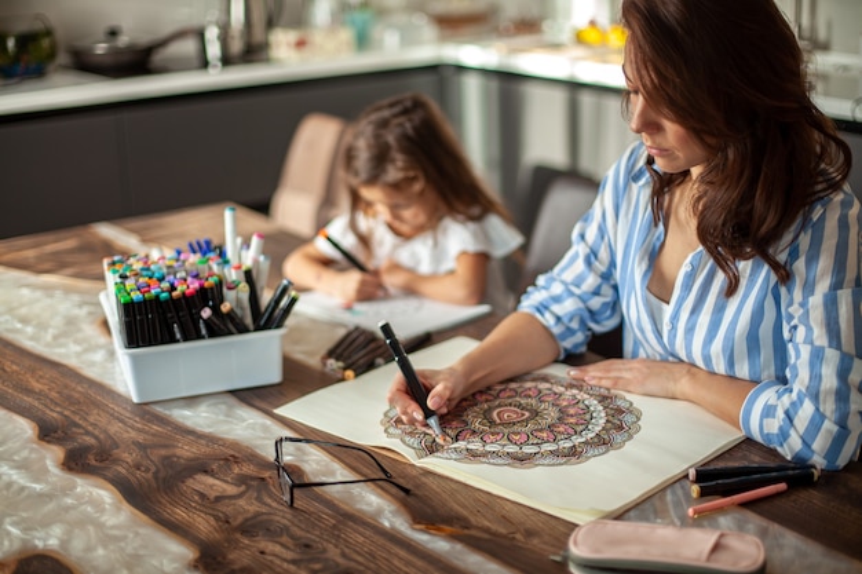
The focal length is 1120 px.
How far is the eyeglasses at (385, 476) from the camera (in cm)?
128.8
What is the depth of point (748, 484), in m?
1.229
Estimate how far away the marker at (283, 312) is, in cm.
157.4
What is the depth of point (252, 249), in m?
1.636
